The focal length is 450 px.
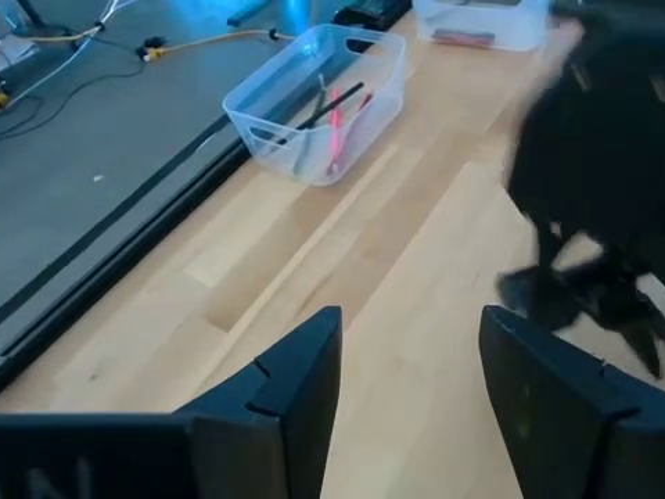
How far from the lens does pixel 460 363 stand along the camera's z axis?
35.3 centimetres

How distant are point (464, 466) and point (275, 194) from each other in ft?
1.123

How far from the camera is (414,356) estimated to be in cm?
36.5

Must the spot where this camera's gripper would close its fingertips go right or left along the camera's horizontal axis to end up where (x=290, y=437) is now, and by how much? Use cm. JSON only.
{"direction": "left", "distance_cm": 2.4}

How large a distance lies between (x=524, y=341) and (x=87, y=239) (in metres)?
2.108

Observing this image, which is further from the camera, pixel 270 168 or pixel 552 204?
pixel 270 168

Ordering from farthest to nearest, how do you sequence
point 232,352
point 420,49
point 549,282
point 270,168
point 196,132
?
point 196,132
point 420,49
point 270,168
point 232,352
point 549,282

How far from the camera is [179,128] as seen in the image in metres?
2.319

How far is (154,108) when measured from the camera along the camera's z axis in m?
2.477

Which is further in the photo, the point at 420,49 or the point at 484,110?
the point at 420,49

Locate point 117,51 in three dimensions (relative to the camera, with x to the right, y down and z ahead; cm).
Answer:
(-138.6, -127.6, 299.5)

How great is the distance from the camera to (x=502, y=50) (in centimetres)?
62.5

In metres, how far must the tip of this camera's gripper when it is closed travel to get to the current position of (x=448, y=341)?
0.277

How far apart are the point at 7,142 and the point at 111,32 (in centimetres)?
115.1

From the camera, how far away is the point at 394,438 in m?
0.328

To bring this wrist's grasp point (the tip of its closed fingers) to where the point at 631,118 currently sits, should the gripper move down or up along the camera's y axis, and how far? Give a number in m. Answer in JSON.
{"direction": "up", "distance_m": 0.067}

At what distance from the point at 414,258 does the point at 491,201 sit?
106 mm

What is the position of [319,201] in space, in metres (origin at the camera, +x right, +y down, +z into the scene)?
(-0.014, -0.053, 0.501)

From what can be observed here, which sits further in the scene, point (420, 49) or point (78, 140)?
point (78, 140)

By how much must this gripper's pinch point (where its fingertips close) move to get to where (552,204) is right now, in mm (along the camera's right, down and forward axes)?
(72, -39, 70)

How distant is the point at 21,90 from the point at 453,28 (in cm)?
311.0

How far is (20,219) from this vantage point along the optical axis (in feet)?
6.827

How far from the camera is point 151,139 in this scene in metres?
2.297

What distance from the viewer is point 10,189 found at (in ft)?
7.365

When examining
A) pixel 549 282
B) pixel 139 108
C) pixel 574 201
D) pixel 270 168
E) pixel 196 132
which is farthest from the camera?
pixel 139 108

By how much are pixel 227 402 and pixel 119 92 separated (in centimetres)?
300.8

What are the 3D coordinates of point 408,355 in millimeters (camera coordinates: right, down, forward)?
(63, 88, 367)
